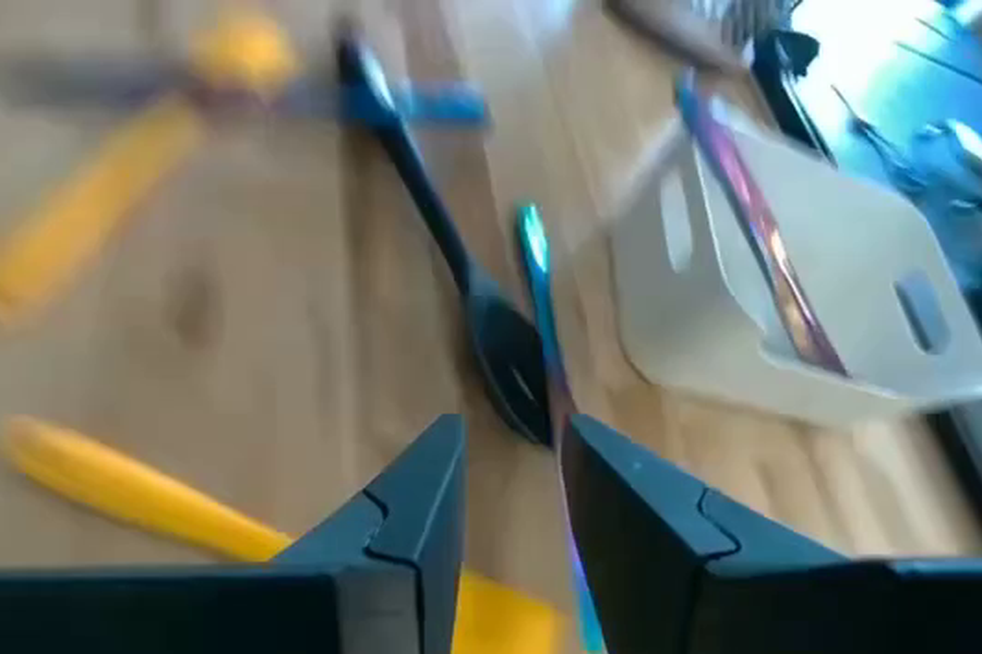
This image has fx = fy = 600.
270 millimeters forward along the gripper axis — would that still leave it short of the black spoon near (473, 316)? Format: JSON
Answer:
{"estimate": false}
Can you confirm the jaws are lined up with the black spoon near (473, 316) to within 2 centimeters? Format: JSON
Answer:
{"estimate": false}
